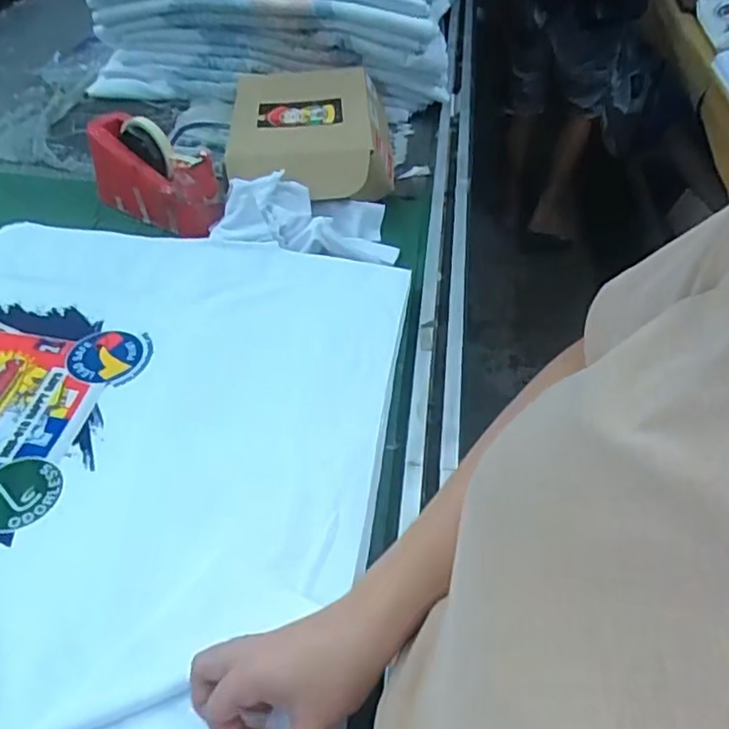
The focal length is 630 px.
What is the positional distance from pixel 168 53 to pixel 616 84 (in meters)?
1.83

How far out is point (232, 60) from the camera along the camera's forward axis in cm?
103.4

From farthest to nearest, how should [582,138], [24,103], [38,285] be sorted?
[582,138] > [24,103] > [38,285]

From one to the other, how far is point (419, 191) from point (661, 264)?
64.8 centimetres

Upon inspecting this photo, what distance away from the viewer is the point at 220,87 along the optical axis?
3.477 feet

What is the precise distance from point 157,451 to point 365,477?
7.47 inches

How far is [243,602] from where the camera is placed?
1.566ft

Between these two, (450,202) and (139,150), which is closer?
(139,150)

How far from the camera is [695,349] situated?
0.23 meters

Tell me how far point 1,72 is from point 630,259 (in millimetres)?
1934

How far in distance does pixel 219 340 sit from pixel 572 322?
5.320ft

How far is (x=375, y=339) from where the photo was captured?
2.314 ft

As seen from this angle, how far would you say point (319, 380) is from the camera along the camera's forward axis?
26.38 inches

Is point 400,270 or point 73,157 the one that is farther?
point 73,157

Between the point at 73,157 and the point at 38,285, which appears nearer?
the point at 38,285

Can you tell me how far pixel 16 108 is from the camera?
1.03 metres

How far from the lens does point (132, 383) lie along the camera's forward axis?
2.049ft

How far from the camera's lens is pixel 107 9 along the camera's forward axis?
985 millimetres

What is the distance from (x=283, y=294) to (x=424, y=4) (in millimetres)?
563

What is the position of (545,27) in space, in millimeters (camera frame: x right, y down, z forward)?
(485, -903, 1698)

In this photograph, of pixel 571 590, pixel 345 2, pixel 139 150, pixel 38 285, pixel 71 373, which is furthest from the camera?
pixel 345 2

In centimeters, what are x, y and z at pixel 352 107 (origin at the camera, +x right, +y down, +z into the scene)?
(-1.8, -38.3, 94.7)

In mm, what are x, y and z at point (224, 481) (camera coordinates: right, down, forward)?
(-125, 104, 567)
